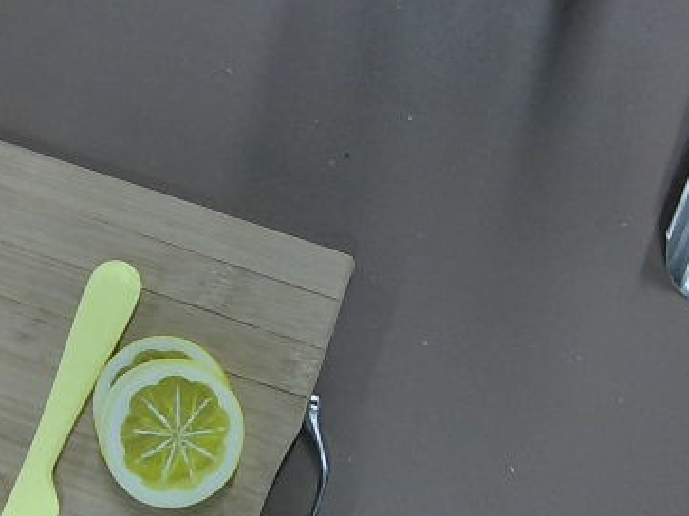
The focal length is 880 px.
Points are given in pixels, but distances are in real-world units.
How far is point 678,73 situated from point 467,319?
151mm

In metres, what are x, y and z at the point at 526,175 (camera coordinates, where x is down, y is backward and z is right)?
(-0.038, -0.401, 0.084)

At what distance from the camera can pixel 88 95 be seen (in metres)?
0.408

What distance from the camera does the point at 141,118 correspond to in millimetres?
407

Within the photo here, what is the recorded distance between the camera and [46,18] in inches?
16.22

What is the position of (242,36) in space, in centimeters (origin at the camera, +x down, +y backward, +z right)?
(-10.2, -41.0, -4.7)

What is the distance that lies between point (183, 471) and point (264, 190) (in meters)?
0.129

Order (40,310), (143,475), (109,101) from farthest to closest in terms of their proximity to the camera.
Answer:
(109,101), (40,310), (143,475)

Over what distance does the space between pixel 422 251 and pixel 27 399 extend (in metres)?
0.184

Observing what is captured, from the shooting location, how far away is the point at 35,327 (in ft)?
1.254

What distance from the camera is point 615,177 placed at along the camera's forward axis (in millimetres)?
400

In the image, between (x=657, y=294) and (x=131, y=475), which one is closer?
(x=131, y=475)

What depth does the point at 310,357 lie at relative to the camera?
14.93 inches

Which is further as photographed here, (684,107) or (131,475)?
(684,107)

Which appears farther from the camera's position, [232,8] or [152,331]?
[232,8]

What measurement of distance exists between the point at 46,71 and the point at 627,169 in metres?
0.270

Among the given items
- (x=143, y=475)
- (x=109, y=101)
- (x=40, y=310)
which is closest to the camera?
(x=143, y=475)

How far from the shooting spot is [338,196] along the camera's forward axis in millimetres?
402

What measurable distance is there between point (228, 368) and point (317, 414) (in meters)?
0.045

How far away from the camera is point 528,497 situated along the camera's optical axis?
387 mm

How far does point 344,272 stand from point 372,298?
0.022m

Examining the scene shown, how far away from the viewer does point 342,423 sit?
39.2 cm

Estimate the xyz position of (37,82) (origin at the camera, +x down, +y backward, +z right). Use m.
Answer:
(-0.080, -0.409, -0.141)
